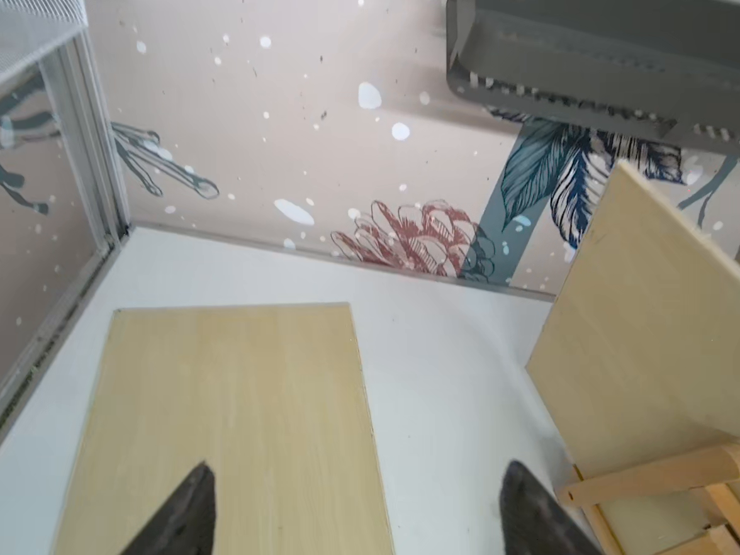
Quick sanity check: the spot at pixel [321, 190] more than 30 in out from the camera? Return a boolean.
False
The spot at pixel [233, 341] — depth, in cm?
53.0
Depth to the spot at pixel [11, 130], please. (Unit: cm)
42.4
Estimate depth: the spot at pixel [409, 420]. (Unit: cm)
51.9
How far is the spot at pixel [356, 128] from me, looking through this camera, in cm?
54.1
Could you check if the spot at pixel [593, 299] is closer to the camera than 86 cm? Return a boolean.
True
